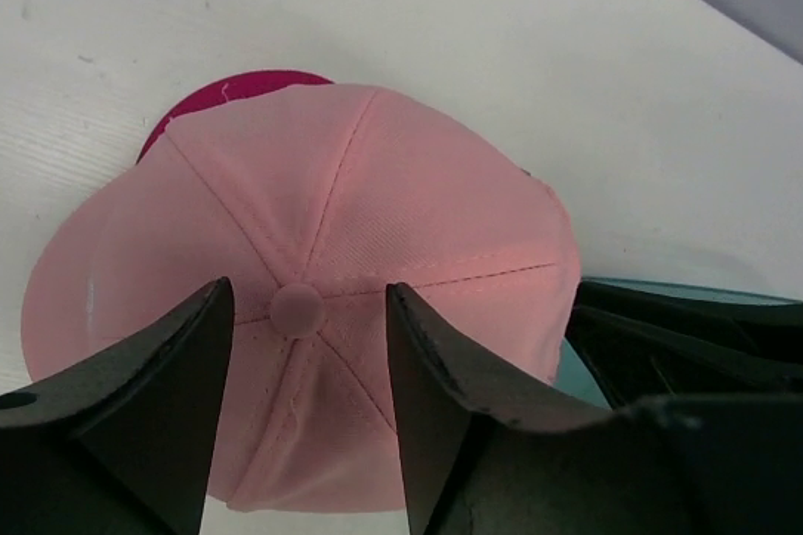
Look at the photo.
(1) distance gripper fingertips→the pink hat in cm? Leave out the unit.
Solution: 3.5
